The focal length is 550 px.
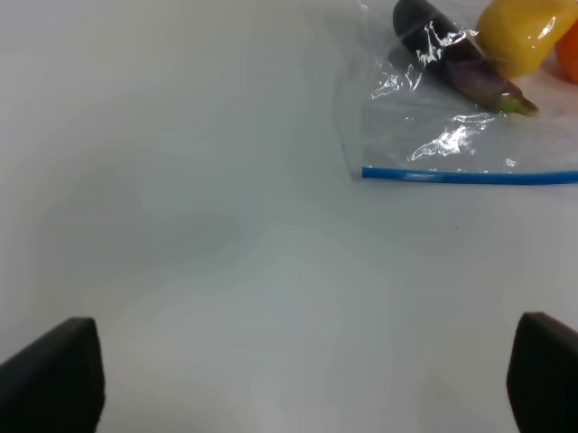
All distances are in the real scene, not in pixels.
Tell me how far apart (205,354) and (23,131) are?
25.4 centimetres

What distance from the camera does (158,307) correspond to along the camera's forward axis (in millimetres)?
380

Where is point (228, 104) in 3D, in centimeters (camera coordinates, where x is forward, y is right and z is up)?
(50.0, -5.9, 10.6)

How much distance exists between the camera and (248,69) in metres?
0.530

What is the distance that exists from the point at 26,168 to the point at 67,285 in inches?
4.62

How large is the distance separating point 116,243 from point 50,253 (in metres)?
0.046

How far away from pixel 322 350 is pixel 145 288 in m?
0.131

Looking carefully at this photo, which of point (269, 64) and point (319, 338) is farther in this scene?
point (269, 64)

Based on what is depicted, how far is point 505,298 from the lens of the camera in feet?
1.322

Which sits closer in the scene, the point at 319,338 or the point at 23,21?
the point at 319,338

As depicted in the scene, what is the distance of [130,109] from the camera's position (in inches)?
19.14

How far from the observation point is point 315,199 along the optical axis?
1.455 ft

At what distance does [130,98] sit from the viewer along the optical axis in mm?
494

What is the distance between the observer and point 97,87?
0.500 m

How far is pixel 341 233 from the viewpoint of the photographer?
427 mm

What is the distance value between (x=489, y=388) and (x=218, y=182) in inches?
9.88

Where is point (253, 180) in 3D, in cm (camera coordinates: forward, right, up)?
(45.0, -3.4, 3.2)

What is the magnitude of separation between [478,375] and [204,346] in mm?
183

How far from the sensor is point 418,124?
0.508 metres

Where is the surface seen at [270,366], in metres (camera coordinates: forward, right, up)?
(0.360, -0.015, -0.096)

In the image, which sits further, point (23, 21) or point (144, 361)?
point (23, 21)
